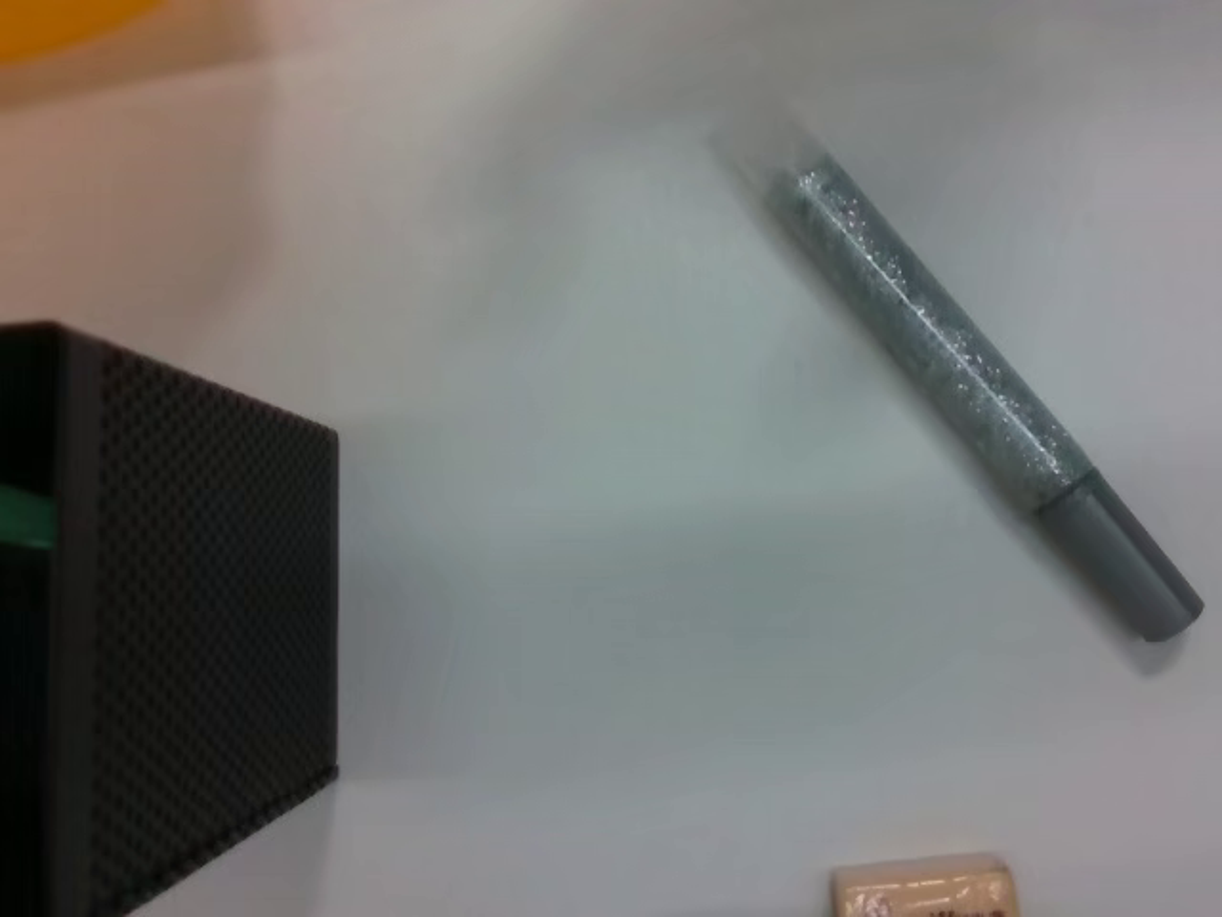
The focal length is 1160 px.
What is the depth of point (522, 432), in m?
0.237
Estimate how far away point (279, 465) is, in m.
0.199
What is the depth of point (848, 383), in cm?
23.2
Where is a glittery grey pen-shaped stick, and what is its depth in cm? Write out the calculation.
Location: (984, 396)
Opposite edges: (741, 111), (1177, 635)
Size in the image = √((1177 − 741)² + (635 − 111)²) = 682 px
Real size ≈ 13.1 cm
Distance from the camera = focal length × real size ÷ size in the image = 1160 × 13.1 ÷ 682 = 22.3 cm
